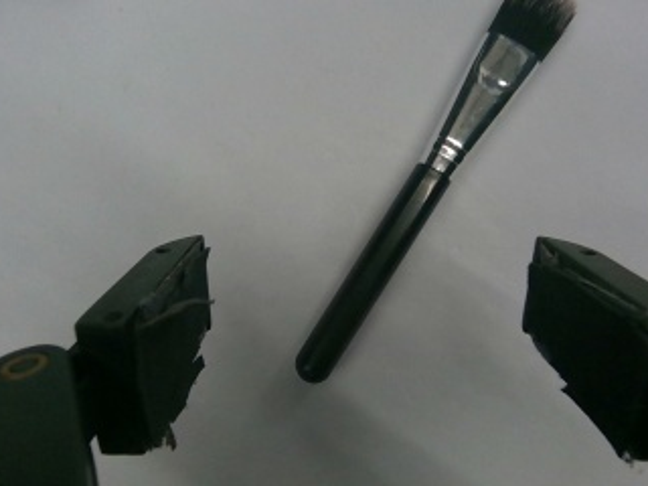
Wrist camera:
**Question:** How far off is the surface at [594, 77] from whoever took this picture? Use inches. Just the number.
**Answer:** 5.4

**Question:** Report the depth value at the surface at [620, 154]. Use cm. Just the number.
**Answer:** 13.7

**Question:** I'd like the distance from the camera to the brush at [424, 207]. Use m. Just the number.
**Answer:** 0.132

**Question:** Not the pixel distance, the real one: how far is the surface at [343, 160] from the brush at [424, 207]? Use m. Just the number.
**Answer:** 0.030

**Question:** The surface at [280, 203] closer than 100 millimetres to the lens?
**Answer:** No.

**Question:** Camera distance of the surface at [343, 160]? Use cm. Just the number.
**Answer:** 14.2

